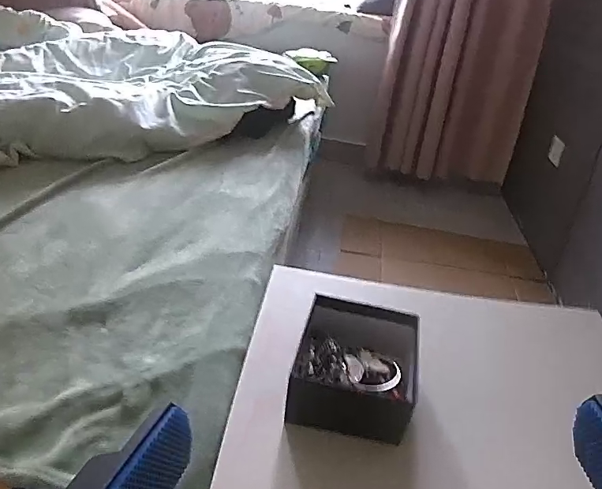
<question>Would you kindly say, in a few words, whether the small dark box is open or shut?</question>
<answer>Open at the top</answer>
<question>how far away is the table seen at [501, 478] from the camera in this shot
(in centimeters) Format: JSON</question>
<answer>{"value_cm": 35.2}</answer>
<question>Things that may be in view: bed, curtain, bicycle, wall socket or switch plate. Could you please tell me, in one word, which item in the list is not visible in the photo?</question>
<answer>Bicycle</answer>
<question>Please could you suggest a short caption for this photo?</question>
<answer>Bedside view in a bedroom</answer>
